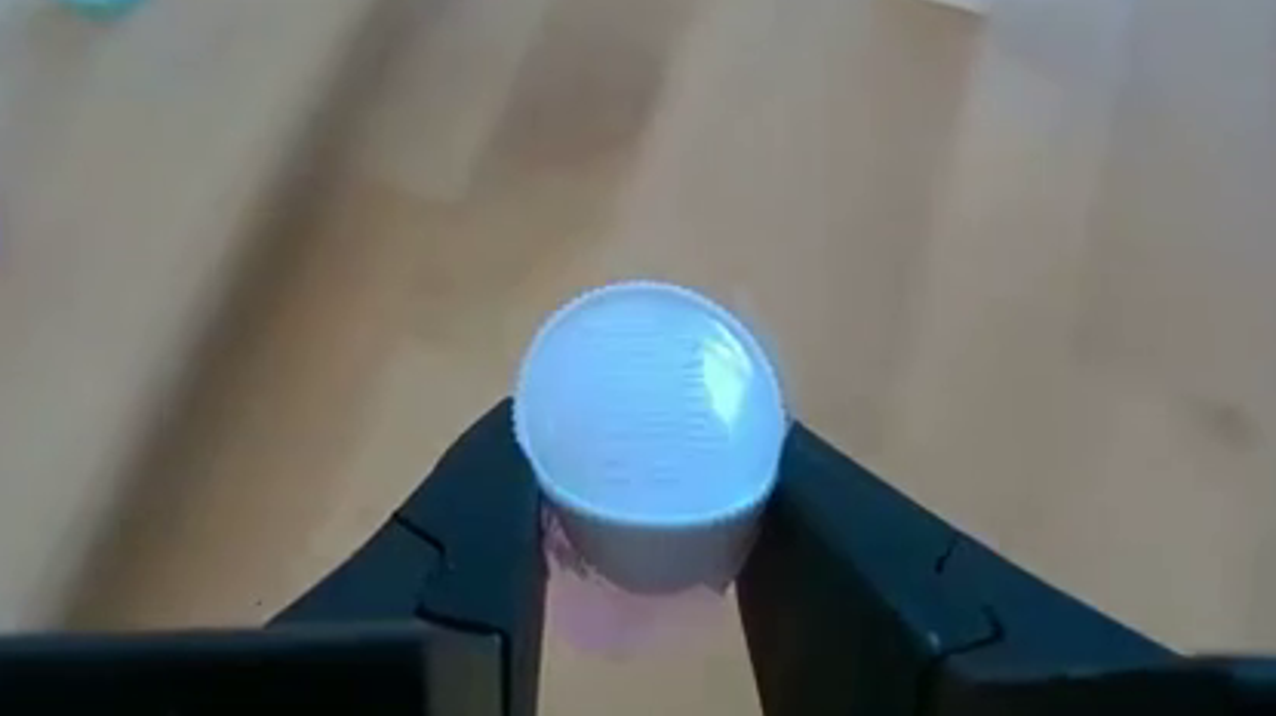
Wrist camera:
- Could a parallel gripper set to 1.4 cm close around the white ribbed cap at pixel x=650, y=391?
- no
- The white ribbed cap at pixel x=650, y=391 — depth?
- 9.1 cm
